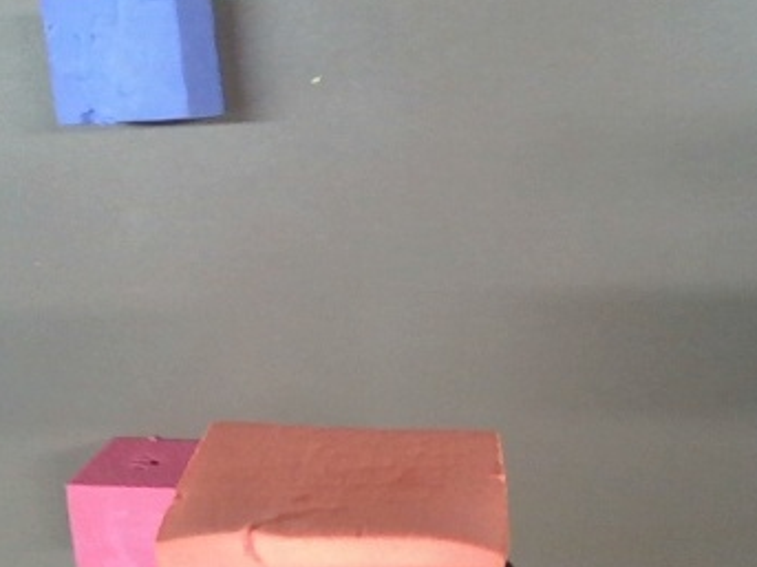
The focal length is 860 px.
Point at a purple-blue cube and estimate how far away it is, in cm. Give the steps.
Pixel: (131, 47)
Edges: (48, 61), (215, 45)
Apparent size = sqrt((215 - 48)^2 + (61 - 45)^2) = 168 px
Physical size: about 7.7 cm
Depth = focal length * physical size / apparent size = 860 * 7.7 / 168 = 39.4 cm
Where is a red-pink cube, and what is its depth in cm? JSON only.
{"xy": [122, 490], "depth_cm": 43.1}
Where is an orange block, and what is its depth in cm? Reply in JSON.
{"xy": [332, 561], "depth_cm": 14.1}
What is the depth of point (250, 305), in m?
0.460
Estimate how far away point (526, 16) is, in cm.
41.0
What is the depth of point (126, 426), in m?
0.486
